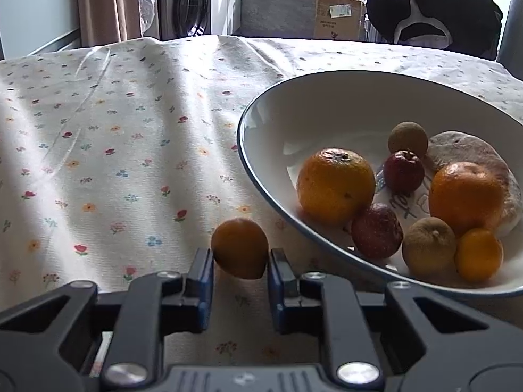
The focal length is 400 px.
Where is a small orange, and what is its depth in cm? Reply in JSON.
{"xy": [337, 184], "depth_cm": 18.1}
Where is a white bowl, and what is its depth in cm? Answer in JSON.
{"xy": [351, 110], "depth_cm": 27.2}
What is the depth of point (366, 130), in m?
0.268
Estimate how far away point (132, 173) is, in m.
0.236
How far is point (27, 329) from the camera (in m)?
0.074
